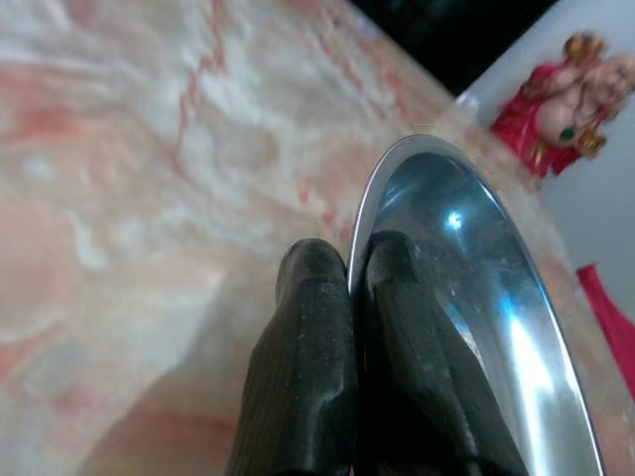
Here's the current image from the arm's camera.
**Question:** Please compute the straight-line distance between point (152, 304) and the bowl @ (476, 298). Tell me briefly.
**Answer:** The straight-line distance between point (152, 304) and the bowl @ (476, 298) is 0.154 meters.

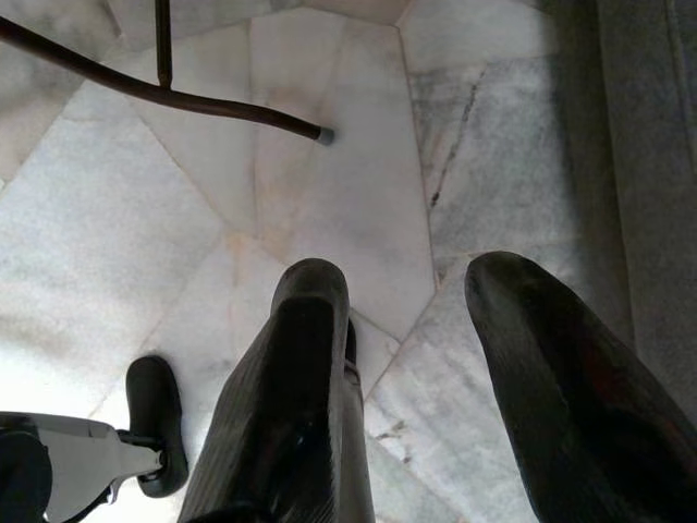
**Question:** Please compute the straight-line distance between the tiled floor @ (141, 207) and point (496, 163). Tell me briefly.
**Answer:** The straight-line distance between the tiled floor @ (141, 207) and point (496, 163) is 0.531 meters.

